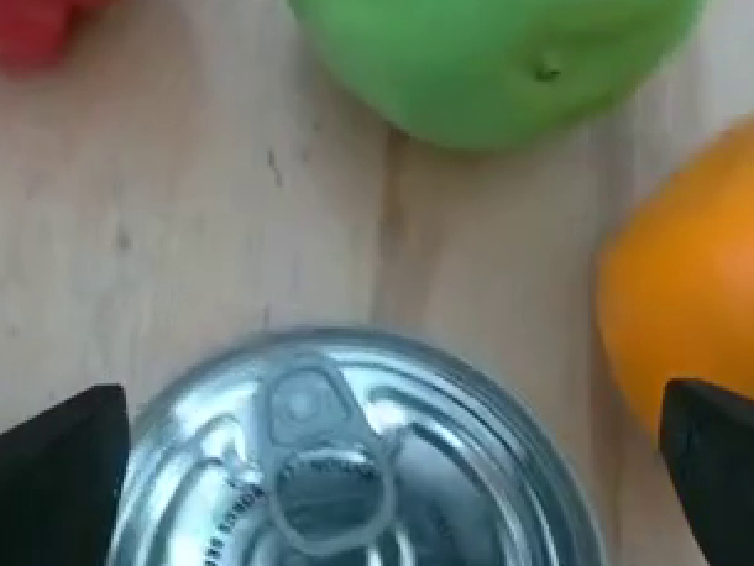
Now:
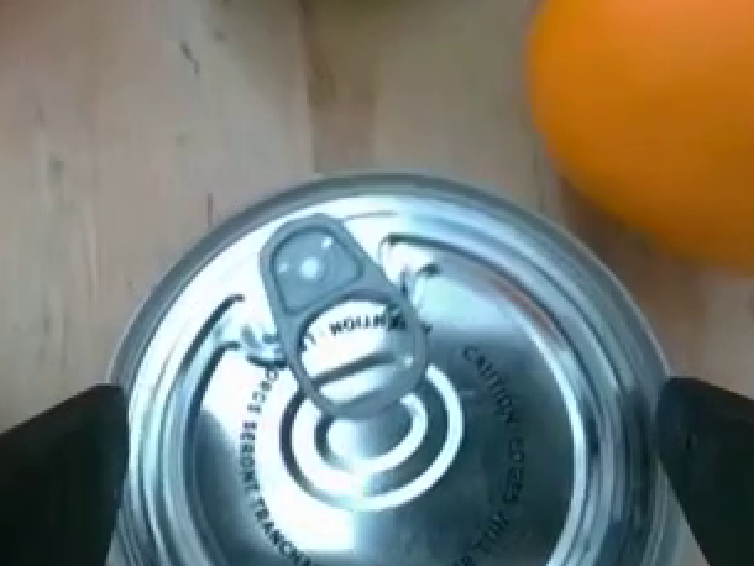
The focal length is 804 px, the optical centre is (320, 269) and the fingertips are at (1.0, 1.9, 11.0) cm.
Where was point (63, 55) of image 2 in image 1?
[151, 135]
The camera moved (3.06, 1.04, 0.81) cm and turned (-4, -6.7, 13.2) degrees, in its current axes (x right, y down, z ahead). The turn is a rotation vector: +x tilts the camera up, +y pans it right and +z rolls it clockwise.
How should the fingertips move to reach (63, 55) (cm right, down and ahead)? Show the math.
In image 1: (151, 135)
Lens distortion: small
Corrected for the turn = (151, 135) rotated by (4, 6.7, -13.2) degrees = (213, 112)
Shift in x = 213 − 63 = 150 px
Pixels from centre = 213 − 320 = -107 px
Depth = (focal length × move right − pixels from centre × move ahead) ÷ shift = (804 × 3.06 − (-107) × 0.81) ÷ 150 = (2460.24 − (-86.67)) ÷ 150 = 2546.91 ÷ 150 = 17.0 cm
Right of the camera = (x − centre x) × depth ÷ focal length = (63 − 320) × 17.0 ÷ 804 = -5.4 cm
Down from the camera = (y − centre y) × depth ÷ focal length = (55 − 269) × 17.0 ÷ 804 = -4.5 cm
From the fingertips = (right, down, depth) − fingertips = (-5.4, -4.5, 17.0) − (1.0, 1.9, 11.0) = (-6.4, -6.4, 6.0) cm
Between the fingers? no
